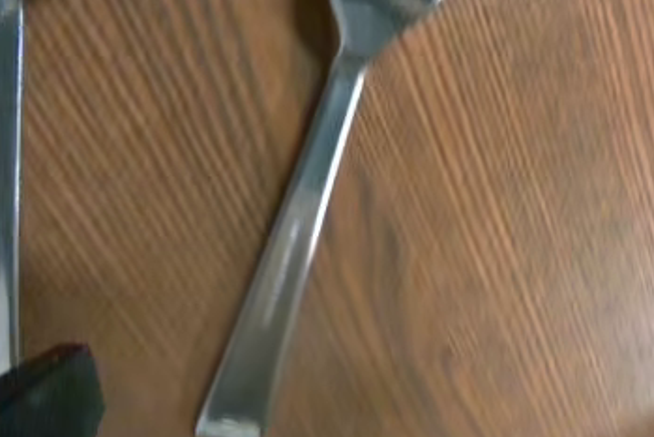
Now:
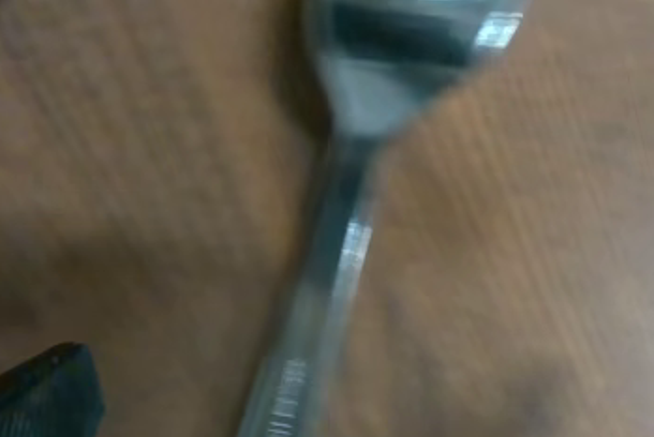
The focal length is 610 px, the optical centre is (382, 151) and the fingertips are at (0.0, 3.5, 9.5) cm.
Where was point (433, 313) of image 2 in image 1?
[398, 196]
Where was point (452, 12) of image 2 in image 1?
out of view
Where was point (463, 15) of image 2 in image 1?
out of view
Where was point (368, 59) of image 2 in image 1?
out of view
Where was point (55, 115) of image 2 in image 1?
[136, 29]
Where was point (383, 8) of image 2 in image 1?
out of view
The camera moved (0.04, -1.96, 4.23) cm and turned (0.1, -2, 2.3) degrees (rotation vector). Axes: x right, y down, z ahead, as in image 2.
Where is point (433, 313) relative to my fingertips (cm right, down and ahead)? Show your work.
Match in image 1: (398, 196)
Lens distortion: small
Without the rotation = (398, 196) rotated by (-0.1, 2, -2.3) degrees = (421, 196)
Shift in y = 196 - 313 = -117 px
Pixels from centre = 196 - 151 = 45 px
Depth = (focal length * move down - pixels from centre * move ahead) / shift = (610 * (-1.96) - 45 * 4.23) / (-117) = (-1195.6 - 190.35) / (-117) = -1385.95 / (-117) = 11.8 cm
Right of the camera = (x - centre x) * depth / focal length = (433 - 382) * 11.8 / 610 = 1.0 cm
Down from the camera = (y - centre y) * depth / focal length = (313 - 151) * 11.8 / 610 = 3.1 cm
From the fingertips = (right, down, depth) - fingertips = (1.0, 3.1, 11.8) - (0.0, 3.5, 9.5) = (1.0, -0.4, 2.3) cm
Between the fingers? no
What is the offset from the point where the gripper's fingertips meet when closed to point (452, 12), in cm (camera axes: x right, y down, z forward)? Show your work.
Match in image 1: out of view, so can't triangulate
Depth by eye ~ 8.7 cm
Right of the camera = (x - centre x) * depth / focal length = (452 - 382) * 8.7 / 610 = 1.0 cm
Down from the camera = (y - centre y) * depth / focal length = (12 - 151) * 8.7 / 610 = -2.0 cm
From the fingertips = (right, down, depth) - fingertips = (1.0, -2.0, 8.7) - (0.0, 3.5, 9.5) = (1.0, -5.5, -0.8) cm
Between the fingers? no
